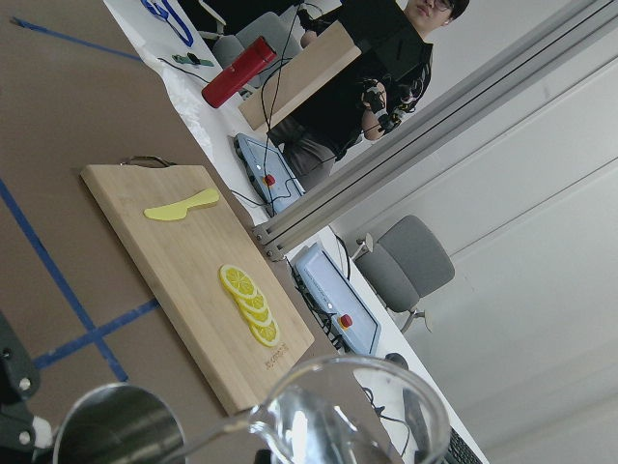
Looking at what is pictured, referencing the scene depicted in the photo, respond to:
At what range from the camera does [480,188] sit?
96.36 inches

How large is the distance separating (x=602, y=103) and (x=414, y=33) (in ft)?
5.069

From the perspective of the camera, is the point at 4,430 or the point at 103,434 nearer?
the point at 4,430

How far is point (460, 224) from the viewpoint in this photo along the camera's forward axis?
8.243ft

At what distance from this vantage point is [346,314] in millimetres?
1027

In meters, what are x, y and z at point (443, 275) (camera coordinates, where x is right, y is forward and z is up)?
(0.721, 2.413, -0.246)

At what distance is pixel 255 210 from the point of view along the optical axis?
106.2 centimetres

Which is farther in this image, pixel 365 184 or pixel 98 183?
pixel 365 184

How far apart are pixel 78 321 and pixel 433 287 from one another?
88.00 inches

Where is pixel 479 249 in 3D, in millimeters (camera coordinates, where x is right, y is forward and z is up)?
(950, 2509, -109)

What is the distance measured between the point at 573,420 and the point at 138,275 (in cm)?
239.1

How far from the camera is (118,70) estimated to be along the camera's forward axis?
27.69 inches

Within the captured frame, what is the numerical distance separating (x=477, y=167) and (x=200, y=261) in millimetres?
2175

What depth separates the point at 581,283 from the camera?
239.1 cm

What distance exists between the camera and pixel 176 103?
0.980 meters

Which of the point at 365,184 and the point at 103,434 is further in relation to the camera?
the point at 365,184

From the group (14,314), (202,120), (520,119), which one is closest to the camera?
(14,314)

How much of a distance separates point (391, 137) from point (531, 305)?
2.208 m

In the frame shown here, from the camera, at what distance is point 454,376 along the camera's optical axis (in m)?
2.678

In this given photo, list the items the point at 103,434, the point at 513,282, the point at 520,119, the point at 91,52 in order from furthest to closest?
the point at 513,282, the point at 520,119, the point at 91,52, the point at 103,434

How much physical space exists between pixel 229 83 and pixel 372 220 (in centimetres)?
160.7

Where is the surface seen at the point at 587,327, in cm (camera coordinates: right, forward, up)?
(150.7, 241.9, -52.5)

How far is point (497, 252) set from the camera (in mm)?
2486
